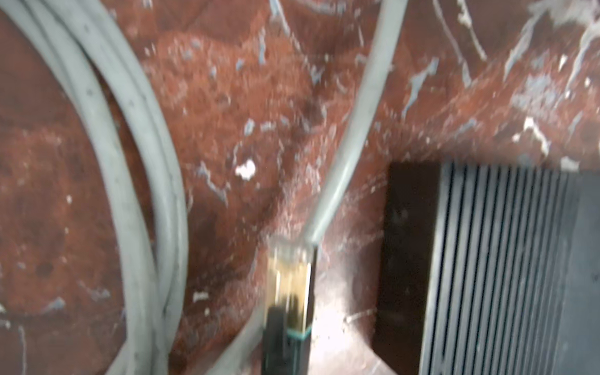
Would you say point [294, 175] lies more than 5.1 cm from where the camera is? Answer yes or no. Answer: Yes
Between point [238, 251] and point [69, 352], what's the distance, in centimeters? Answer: 6.1
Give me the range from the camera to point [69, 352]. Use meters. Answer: 0.101
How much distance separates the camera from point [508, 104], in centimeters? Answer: 13.8
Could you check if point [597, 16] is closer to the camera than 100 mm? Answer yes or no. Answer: No
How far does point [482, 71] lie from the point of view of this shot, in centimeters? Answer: 13.5
